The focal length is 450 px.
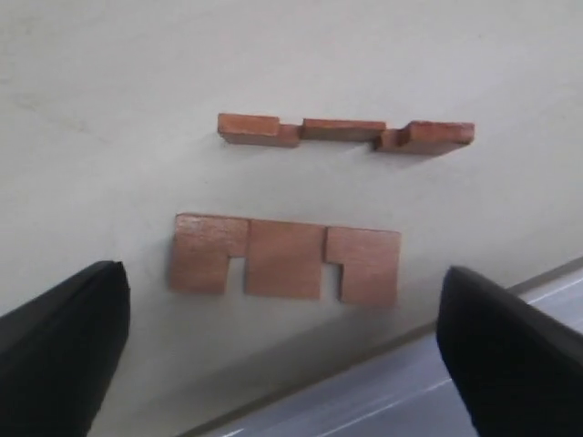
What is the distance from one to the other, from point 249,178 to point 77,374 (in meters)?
0.079

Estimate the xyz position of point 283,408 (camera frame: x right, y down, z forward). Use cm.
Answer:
(-0.2, 6.8, 14.7)

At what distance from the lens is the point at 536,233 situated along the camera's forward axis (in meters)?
0.151

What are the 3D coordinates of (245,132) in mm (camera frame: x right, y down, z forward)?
(-13, -19, 131)

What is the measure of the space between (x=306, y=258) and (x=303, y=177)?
0.090 feet

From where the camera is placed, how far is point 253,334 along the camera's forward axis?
0.151 m

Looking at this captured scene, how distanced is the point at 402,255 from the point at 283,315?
0.045 metres

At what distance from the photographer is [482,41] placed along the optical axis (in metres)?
0.155

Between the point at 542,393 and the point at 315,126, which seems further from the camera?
the point at 315,126

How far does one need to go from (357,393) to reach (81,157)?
12.2cm

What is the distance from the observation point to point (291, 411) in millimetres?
147

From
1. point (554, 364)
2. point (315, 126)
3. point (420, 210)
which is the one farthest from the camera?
point (420, 210)

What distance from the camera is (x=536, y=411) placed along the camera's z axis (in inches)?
3.14

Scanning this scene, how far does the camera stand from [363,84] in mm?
155

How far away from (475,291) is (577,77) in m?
0.099

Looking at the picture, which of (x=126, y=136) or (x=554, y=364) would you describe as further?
(x=126, y=136)

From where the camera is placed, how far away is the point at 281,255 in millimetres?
150

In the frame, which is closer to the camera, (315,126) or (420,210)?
(315,126)

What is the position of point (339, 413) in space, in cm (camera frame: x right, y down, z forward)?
(1.6, 7.1, 14.8)

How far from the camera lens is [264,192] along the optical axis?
0.153 metres

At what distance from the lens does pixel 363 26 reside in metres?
0.156

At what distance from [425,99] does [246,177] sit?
0.220 feet

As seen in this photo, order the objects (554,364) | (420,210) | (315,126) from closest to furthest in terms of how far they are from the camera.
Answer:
(554,364)
(315,126)
(420,210)
